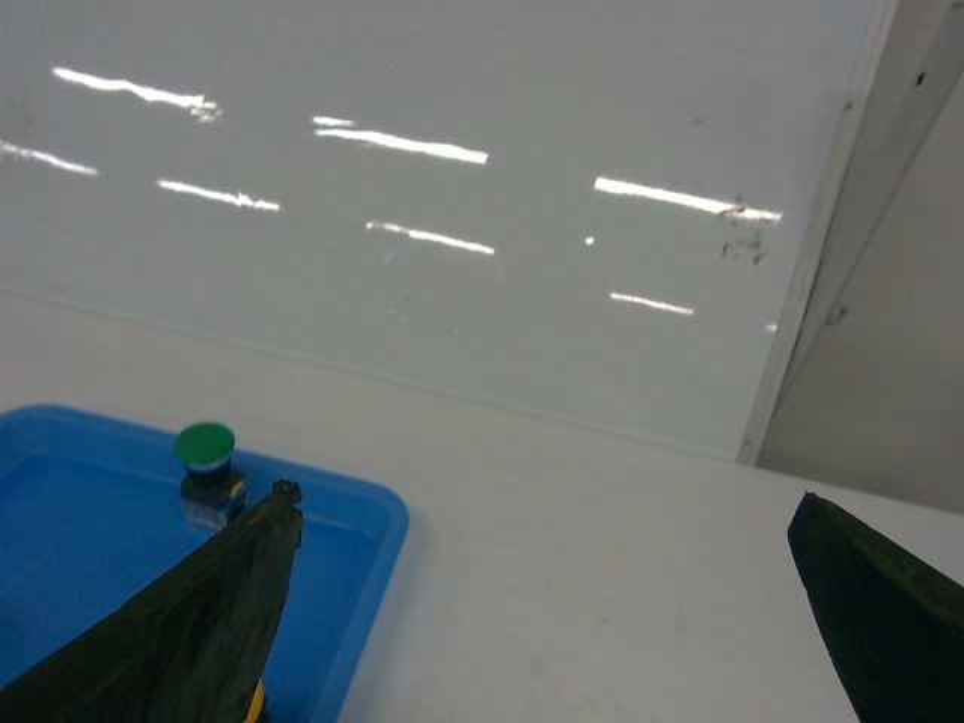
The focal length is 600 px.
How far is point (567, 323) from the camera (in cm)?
59.3
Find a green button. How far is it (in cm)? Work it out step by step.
Position in the image: (205, 443)
Opposite edges: (173, 443), (234, 443)
Span in the image = 234 - 173 = 61 px
True span ≈ 3.8 cm
Depth = focal length · true span / span in the image = 600 · 3.8 / 61 = 37.4 cm
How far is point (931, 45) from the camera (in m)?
0.455
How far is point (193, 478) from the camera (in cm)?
40.2
